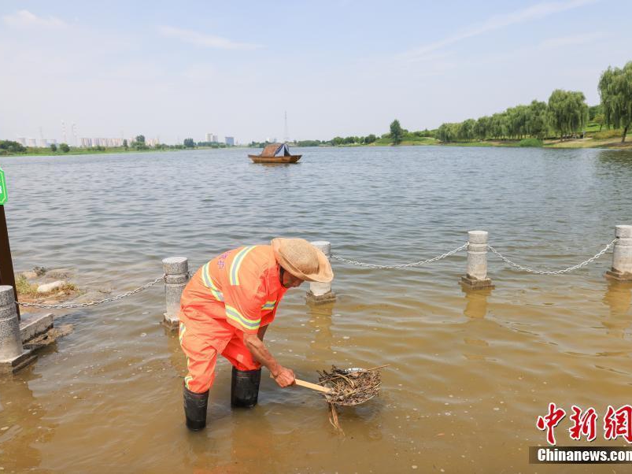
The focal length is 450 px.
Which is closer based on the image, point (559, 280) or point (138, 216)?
point (559, 280)

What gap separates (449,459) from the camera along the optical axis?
3.83 m

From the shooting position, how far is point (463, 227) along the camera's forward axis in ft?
51.8

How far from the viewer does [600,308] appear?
7.24 meters

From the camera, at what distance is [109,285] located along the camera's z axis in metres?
9.14

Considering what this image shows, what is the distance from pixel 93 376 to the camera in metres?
5.33

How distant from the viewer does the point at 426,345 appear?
6074mm

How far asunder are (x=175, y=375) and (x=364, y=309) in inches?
130

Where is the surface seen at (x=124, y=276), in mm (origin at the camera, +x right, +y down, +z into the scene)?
(-4170, 866, 9808)

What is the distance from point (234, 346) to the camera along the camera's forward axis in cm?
418

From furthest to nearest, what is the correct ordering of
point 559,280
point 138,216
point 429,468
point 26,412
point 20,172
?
1. point 20,172
2. point 138,216
3. point 559,280
4. point 26,412
5. point 429,468

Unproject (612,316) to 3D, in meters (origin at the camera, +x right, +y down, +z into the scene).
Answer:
(4.44, 1.20, 6.88)

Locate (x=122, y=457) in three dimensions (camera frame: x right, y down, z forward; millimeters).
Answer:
(-1677, 1905, 3897)

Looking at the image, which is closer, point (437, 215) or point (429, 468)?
point (429, 468)

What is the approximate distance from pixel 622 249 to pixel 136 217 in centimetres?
1638

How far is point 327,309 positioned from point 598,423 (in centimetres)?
408

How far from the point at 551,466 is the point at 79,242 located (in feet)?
44.4

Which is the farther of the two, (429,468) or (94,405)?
(94,405)

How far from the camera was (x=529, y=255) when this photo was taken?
1122 centimetres

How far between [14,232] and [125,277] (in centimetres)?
886

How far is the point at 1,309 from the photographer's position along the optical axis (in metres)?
5.15

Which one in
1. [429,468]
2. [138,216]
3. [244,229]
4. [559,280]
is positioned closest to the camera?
[429,468]

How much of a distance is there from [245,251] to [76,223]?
1586 centimetres
